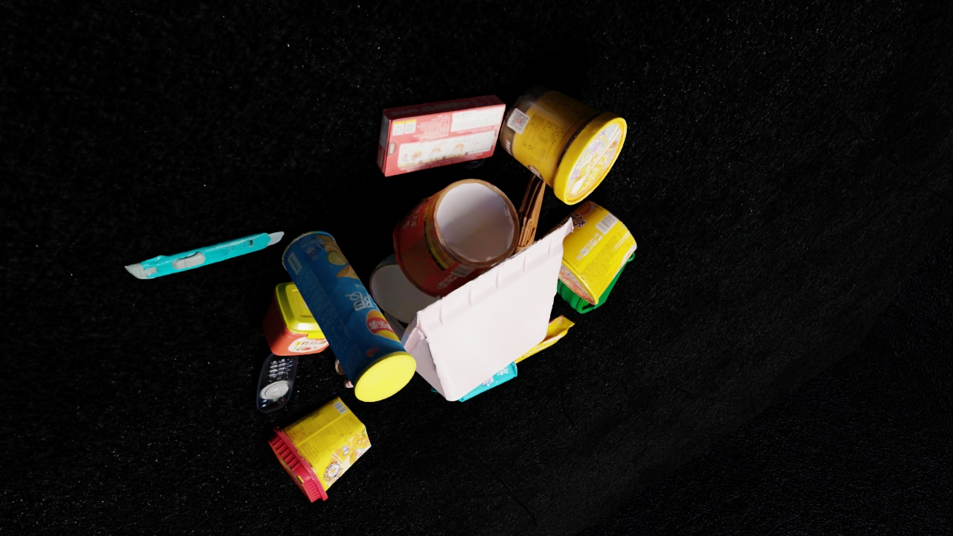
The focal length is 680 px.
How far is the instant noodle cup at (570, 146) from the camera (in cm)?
82.9
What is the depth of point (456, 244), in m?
0.77
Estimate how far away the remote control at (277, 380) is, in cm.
94.2
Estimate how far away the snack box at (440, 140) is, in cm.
79.6
